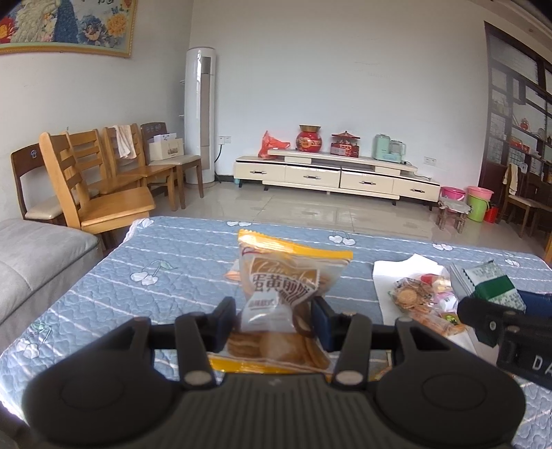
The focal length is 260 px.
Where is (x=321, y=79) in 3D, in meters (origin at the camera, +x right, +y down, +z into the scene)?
(0.514, -1.807, 2.428)

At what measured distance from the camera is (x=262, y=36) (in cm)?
230.3

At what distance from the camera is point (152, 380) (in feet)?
0.179

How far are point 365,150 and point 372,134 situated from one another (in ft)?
0.663

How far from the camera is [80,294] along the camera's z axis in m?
0.395

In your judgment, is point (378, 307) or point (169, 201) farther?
point (169, 201)

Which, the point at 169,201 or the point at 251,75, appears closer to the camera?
the point at 169,201

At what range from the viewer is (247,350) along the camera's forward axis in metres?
0.115

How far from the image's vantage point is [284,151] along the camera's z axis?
8.862 ft

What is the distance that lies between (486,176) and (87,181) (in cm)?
422.0

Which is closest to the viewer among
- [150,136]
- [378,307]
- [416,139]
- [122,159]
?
[378,307]

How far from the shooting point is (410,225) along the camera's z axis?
7.178 feet

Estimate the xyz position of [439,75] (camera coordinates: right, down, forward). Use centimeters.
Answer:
(191.1, -193.4, 206.7)

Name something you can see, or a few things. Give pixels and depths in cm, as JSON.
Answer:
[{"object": "biscuit bag", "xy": [283, 294], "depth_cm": 12.6}]

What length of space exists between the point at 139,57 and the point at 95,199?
1720 millimetres

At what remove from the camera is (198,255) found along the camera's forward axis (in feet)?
1.829

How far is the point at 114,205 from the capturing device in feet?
3.441

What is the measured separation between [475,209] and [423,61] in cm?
183.1
